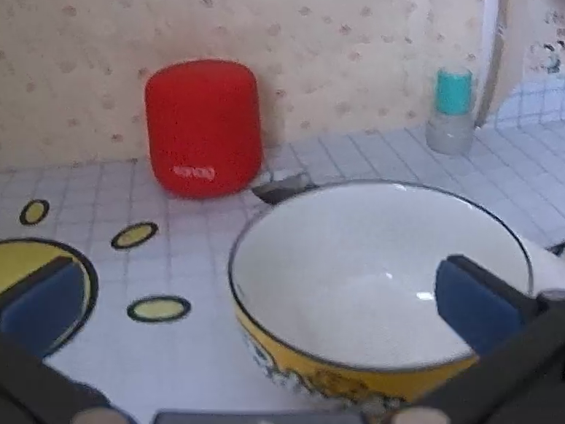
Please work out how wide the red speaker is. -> 7.6 cm
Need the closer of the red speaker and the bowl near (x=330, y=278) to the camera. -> the bowl
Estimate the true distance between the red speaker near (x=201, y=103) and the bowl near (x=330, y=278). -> 14.6 cm
